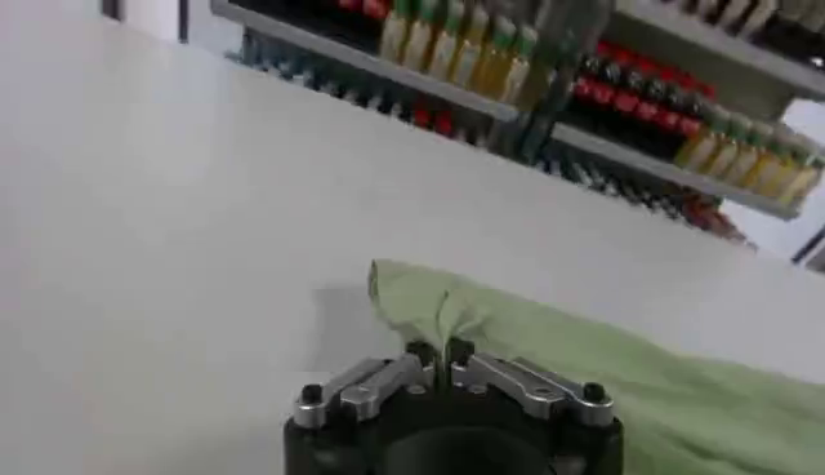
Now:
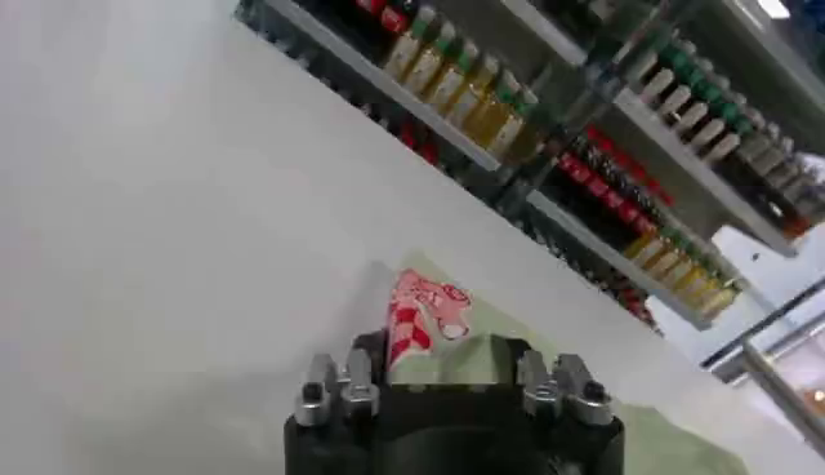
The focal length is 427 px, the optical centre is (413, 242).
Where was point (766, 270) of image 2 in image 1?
out of view
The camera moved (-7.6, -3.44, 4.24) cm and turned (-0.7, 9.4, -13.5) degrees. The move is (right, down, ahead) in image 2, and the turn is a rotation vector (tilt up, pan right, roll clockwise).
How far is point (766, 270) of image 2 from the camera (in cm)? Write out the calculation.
Same point in image 1: out of view, so can't triangulate
Depth ≈ 211.8 cm
